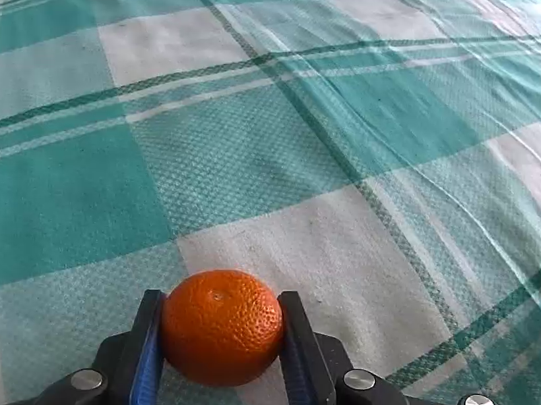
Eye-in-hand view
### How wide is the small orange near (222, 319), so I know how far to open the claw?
32 mm

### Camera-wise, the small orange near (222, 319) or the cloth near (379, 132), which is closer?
The small orange

